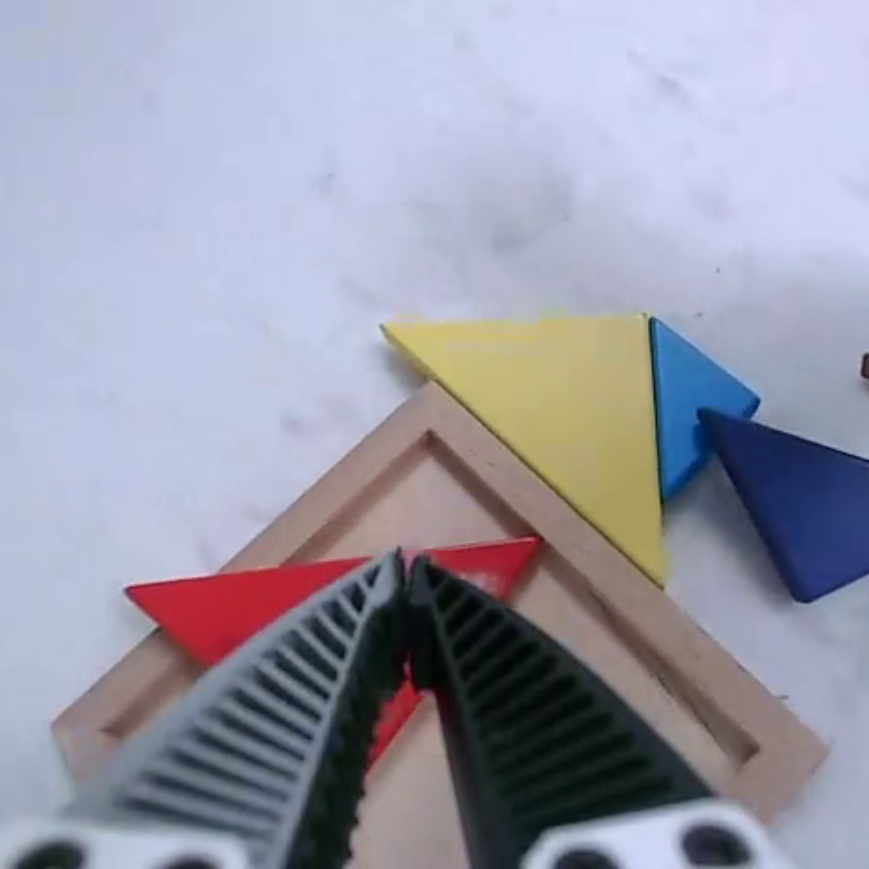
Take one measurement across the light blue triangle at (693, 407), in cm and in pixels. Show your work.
True span ≈ 2.3 cm
Edges: (656, 410), (759, 403)
Span in pixels = √((759 − 656)² + (410 − 403)²) = 103 px
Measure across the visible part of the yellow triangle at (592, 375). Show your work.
True span ≈ 4.5 cm
Edges: (519, 457), (645, 317)
Span in pixels = √((645 − 519)² + (457 − 317)²) = 188 px
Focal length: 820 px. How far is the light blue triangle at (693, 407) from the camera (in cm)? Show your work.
Depth = focal length × true span / span in pixels = 820 × 2.3 / 103 = 18.3 cm
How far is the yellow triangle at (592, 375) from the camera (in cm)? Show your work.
Depth = focal length × true span / span in pixels = 820 × 4.5 / 188 = 19.6 cm
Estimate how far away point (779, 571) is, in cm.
17.5
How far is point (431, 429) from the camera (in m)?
0.20
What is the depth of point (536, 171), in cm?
22.2
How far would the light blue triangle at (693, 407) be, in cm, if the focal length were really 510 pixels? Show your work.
Depth = focal length × true span / span in pixels = 510 × 2.3 / 103 = 11.4 cm
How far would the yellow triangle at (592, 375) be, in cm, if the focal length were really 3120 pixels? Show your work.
Depth = focal length × true span / span in pixels = 3120 × 4.5 / 188 = 74.7 cm
